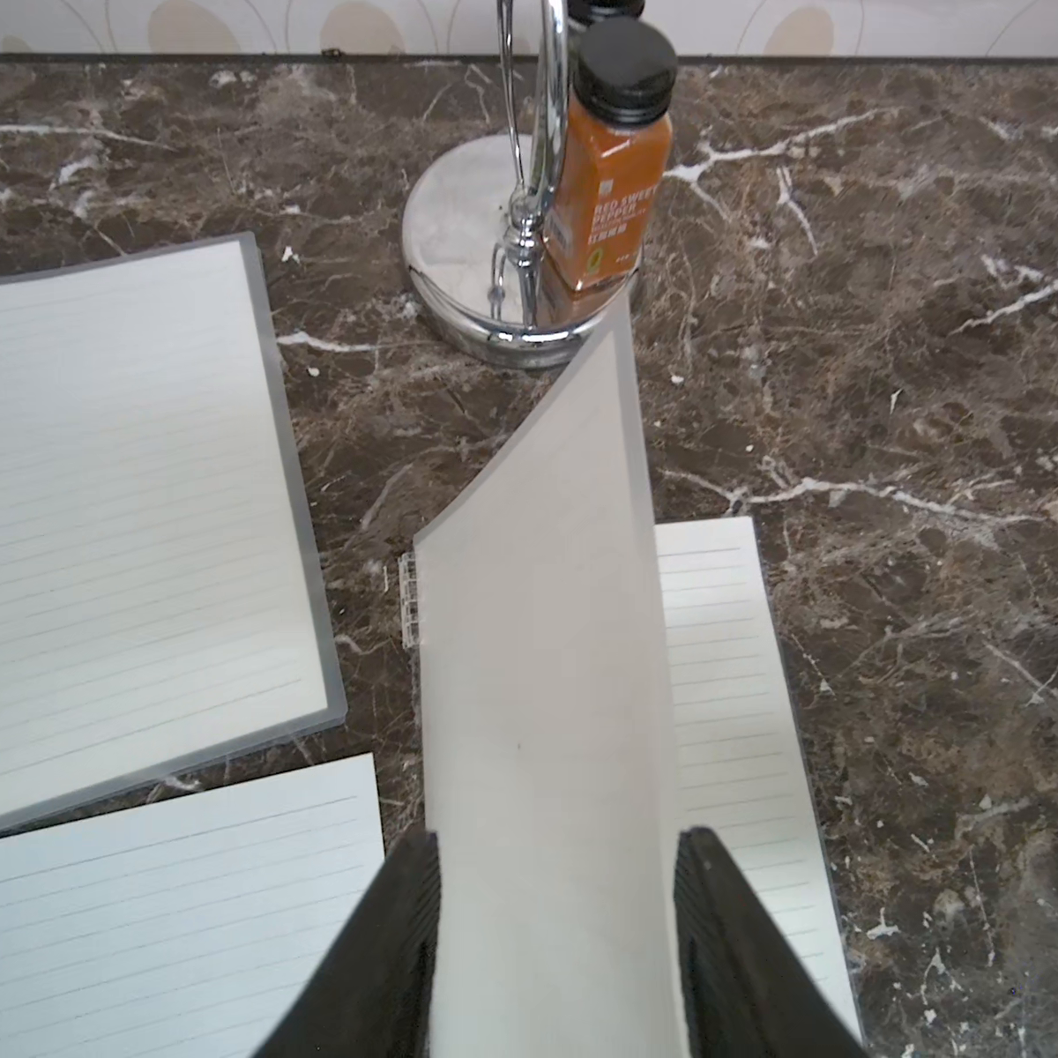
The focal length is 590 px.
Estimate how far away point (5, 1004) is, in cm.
23.1
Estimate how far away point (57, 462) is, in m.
0.292
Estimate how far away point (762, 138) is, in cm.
41.6
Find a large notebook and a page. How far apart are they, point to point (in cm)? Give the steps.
Large notebook: pixel (106, 629), depth ≈ 27.2 cm
Page: pixel (734, 721), depth ≈ 29.2 cm
Difference in the image plane ≈ 29.9 cm
Depth difference = 29.2 − 27.2 = 2.0 cm
Straight-line distance = √(difference in the image plane² + depth difference²) = √(29.9² + 2.0²) = 30.0 cm
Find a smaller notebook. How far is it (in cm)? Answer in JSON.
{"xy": [135, 935], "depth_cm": 24.2}
